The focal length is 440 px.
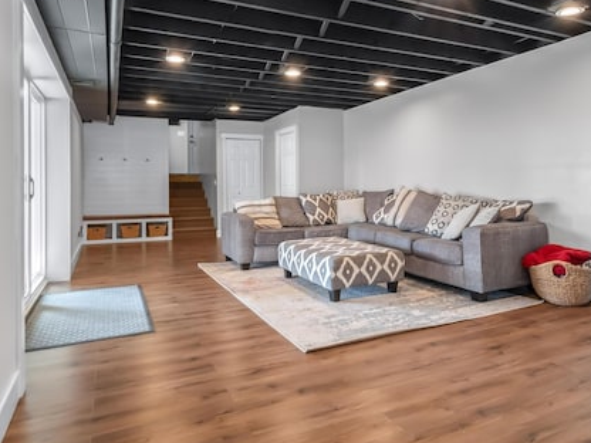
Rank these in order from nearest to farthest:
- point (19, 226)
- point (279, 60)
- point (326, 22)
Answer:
1. point (19, 226)
2. point (326, 22)
3. point (279, 60)

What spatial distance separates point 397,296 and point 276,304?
1.06 metres

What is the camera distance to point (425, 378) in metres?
2.29

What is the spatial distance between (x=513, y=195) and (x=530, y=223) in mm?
553

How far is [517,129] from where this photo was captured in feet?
13.7

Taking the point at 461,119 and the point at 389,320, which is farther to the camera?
the point at 461,119

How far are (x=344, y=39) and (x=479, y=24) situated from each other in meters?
1.11

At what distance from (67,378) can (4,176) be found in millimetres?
1119

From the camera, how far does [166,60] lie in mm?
4267

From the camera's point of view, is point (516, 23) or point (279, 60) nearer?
point (516, 23)

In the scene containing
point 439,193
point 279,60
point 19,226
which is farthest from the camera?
point 439,193

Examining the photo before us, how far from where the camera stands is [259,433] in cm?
184

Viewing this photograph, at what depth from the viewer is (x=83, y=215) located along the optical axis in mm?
7794

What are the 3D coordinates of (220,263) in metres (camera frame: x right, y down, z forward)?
(-0.92, 0.51, 5.58)

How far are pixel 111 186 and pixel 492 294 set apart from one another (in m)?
6.85

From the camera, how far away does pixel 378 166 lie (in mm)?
6433

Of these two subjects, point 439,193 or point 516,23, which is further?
point 439,193

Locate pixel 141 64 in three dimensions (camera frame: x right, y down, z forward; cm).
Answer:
(-160, -164, 452)

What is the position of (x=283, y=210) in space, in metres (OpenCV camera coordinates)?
(-0.15, -0.15, 5.72)

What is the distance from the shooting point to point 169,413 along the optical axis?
203 centimetres

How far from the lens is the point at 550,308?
135 inches

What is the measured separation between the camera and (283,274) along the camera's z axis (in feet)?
15.5

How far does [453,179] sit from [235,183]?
4.60 m
